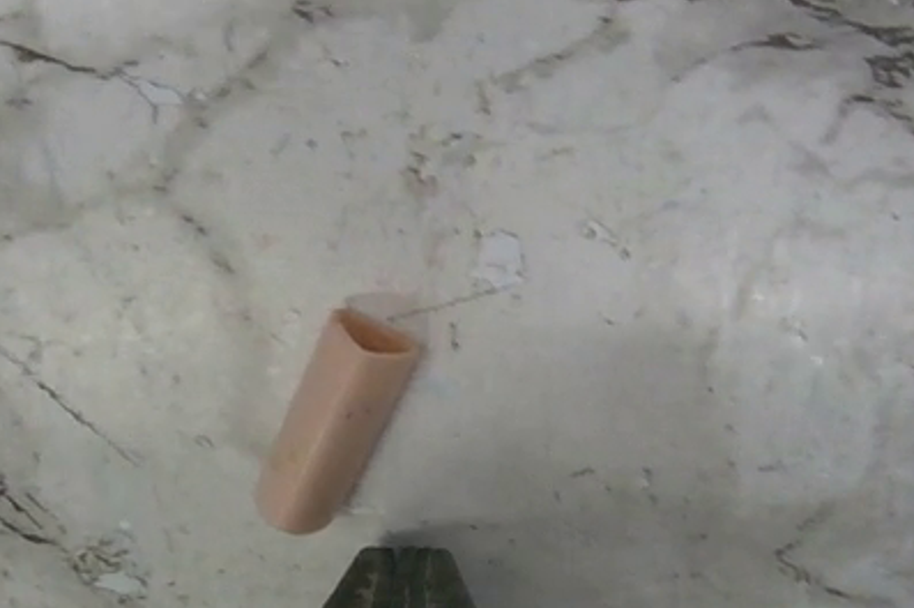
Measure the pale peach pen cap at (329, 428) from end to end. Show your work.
Real size: about 3.4 cm
Edge pixels: (280, 529), (383, 320)
Size in the image = sqrt((383 - 280)^2 + (529 - 320)^2) = 233 px
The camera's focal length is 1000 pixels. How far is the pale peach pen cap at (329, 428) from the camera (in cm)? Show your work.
Distance = focal length * real size / size in the image = 1000 * 3.4 / 233 = 14.6 cm
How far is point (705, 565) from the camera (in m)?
0.146
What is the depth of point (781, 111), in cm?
12.1
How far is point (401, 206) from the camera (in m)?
0.131
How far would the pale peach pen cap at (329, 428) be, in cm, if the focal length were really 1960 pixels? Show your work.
Distance = focal length * real size / size in the image = 1960 * 3.4 / 233 = 28.6 cm
